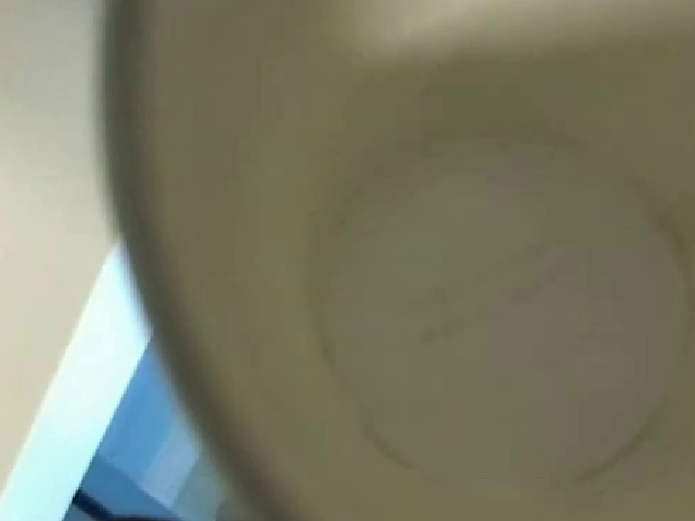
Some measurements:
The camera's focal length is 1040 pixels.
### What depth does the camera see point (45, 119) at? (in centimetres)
Somewhere near 46.7 centimeters.

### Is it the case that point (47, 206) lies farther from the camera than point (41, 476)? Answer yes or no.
No

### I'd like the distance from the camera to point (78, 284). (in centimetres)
Approximately 48.8 centimeters.

